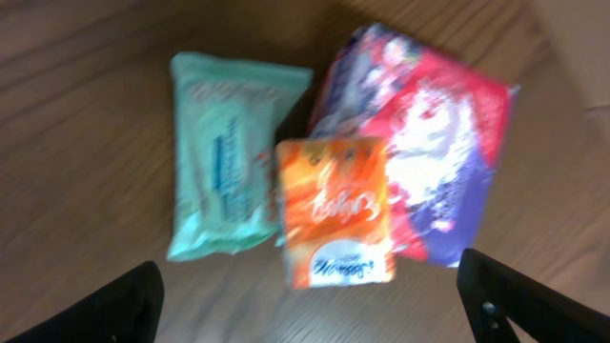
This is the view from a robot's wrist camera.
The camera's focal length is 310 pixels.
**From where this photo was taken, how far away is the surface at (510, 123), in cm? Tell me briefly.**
Roughly 28.2 centimetres from the viewpoint.

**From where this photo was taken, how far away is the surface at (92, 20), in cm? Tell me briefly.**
Roughly 19.6 centimetres from the viewpoint.

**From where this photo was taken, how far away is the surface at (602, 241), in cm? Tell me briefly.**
Roughly 31.0 centimetres from the viewpoint.

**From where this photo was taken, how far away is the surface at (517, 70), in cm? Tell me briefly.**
Roughly 28.4 centimetres from the viewpoint.

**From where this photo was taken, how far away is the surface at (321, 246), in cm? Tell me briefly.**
Roughly 14.8 centimetres from the viewpoint.

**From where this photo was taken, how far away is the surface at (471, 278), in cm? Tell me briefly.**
Roughly 8.9 centimetres from the viewpoint.

